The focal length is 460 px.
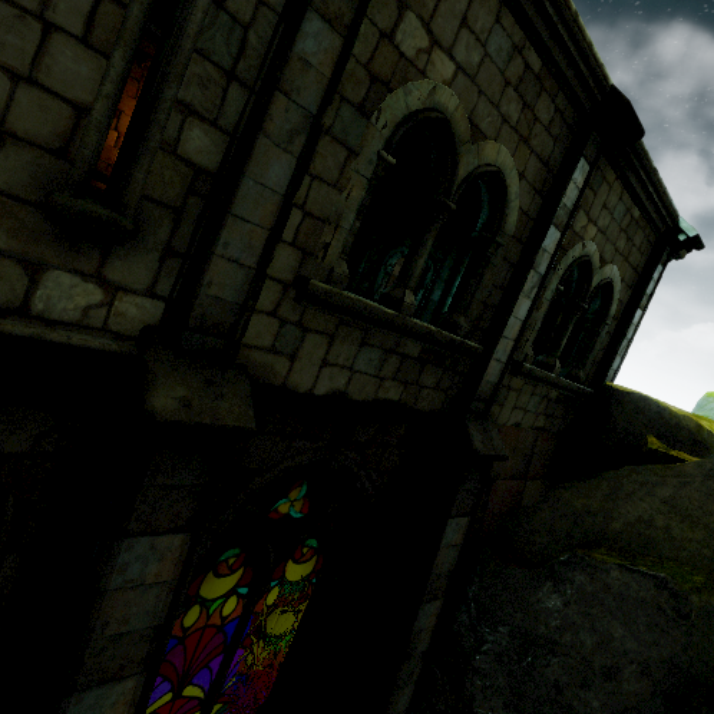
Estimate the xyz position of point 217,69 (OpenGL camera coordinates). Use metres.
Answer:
(-0.90, 1.88, -2.91)

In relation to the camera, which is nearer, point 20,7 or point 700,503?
point 20,7

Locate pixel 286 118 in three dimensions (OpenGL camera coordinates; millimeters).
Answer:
(-502, 1710, -3193)

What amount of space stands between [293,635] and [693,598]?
4.79 meters

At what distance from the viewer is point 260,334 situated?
369 centimetres

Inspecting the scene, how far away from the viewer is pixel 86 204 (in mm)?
2762

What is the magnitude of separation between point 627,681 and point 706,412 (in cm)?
1012

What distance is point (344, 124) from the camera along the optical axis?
3.45 metres

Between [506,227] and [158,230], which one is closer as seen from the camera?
[158,230]

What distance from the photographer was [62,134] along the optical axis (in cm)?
259

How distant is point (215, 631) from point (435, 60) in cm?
899

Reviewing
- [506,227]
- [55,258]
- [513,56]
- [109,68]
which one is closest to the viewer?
[109,68]

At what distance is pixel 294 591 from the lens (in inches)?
391

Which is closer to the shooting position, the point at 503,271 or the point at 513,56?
the point at 513,56

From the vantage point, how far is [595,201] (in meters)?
6.18

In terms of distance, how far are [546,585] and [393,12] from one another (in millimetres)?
6571

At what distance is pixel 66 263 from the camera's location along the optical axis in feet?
9.31

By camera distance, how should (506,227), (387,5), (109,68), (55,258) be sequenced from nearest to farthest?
(109,68)
(55,258)
(387,5)
(506,227)

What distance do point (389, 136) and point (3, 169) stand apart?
8.74 feet

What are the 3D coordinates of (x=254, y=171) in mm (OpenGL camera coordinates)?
(-721, 1323, -3202)

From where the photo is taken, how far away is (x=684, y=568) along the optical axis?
5.54 meters

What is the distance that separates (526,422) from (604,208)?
3420mm

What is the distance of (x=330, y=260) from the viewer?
384 cm
